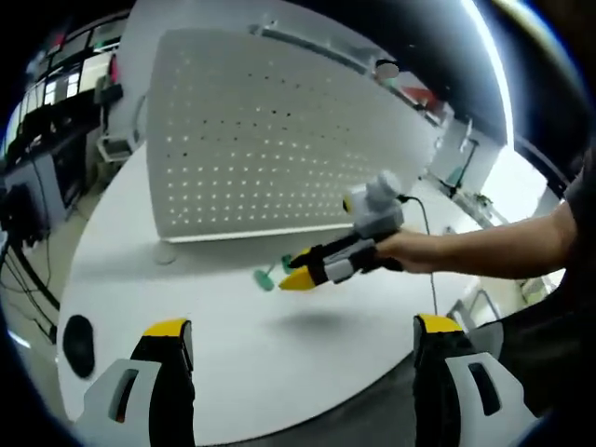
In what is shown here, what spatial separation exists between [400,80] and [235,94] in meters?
4.191

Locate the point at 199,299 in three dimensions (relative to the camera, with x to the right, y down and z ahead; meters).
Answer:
(-0.160, 0.113, 0.270)

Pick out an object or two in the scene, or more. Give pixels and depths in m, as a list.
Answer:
- upright white pegboard [279, 149]: 0.317 m
- white table [186, 307]: 0.250 m

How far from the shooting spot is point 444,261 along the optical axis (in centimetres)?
20.3

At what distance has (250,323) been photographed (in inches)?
10.55

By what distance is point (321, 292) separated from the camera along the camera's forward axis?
1.157 feet

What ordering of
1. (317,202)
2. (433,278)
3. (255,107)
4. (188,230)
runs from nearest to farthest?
(255,107) → (188,230) → (317,202) → (433,278)

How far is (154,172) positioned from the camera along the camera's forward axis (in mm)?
237

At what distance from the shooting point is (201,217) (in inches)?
13.14

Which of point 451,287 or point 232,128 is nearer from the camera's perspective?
point 232,128

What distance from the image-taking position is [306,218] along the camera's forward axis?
461 mm

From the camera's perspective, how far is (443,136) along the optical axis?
12.542 feet

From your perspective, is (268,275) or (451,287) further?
(451,287)

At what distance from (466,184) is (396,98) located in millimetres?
4635

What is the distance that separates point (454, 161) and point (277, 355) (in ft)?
18.177

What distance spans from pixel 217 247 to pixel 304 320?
216mm

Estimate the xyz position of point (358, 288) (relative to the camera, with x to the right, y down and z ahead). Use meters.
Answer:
(0.120, 0.125, 0.385)

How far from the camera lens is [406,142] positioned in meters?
0.434
